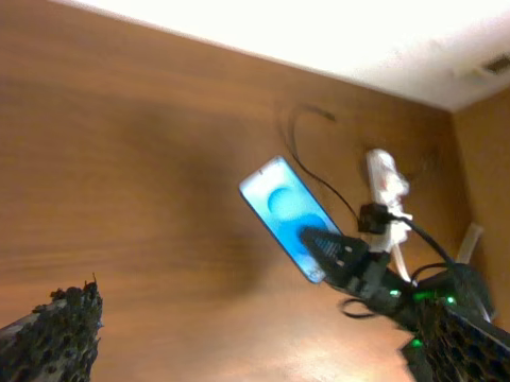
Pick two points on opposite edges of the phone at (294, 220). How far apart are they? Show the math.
True size ≈ 7.4 cm
Endpoints: (274, 237), (318, 202)
Apparent size = √((318 - 274)² + (237 - 202)²) = 56 px
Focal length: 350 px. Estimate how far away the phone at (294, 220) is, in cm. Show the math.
Depth = focal length × true size / apparent size = 350 × 7.4 / 56 = 46.2 cm
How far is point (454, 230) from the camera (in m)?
0.939
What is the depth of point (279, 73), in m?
0.730
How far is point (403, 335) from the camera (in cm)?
74.5
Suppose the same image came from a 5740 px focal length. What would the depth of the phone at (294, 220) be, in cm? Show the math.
Depth = focal length × true size / apparent size = 5740 × 7.4 / 56 = 758.5 cm
